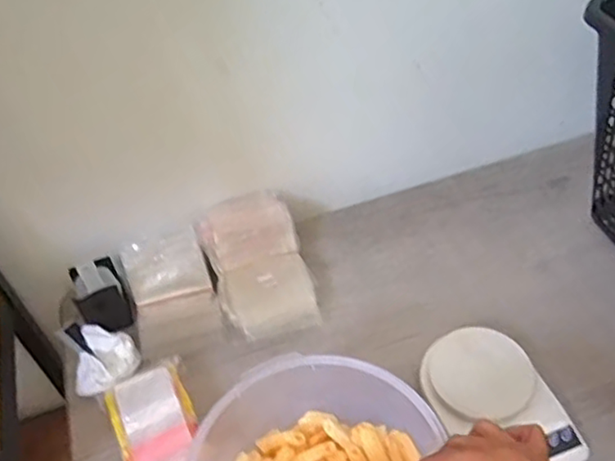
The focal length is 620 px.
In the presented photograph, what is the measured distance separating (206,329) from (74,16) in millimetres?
466

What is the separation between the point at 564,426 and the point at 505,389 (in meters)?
0.071

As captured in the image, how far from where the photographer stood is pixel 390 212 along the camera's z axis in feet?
3.025

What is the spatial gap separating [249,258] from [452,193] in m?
0.337

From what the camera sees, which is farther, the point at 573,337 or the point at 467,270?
the point at 467,270

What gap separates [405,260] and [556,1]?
1.459 feet

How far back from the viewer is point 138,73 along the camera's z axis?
897 millimetres

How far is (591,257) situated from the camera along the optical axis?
2.736 ft

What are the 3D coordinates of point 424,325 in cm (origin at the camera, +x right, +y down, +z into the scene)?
(15.2, 12.3, 79.7)

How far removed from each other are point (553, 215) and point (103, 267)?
0.623 metres

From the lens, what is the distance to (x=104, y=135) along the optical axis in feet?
2.887

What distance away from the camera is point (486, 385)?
687mm

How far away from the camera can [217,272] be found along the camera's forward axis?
807 mm

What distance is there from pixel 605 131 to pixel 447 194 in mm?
241

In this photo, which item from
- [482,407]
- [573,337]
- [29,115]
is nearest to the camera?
[482,407]

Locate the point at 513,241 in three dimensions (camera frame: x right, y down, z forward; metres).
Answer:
(0.290, 0.016, 0.866)

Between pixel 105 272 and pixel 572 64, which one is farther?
pixel 572 64

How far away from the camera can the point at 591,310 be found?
774 mm

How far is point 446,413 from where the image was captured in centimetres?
68.0

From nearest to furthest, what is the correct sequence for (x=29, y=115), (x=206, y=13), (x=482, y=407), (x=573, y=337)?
1. (x=482, y=407)
2. (x=573, y=337)
3. (x=29, y=115)
4. (x=206, y=13)

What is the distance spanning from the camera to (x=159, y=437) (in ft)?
2.166

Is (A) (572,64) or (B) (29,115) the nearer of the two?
(B) (29,115)

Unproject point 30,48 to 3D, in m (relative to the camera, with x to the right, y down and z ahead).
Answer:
(-0.368, -0.242, 0.819)
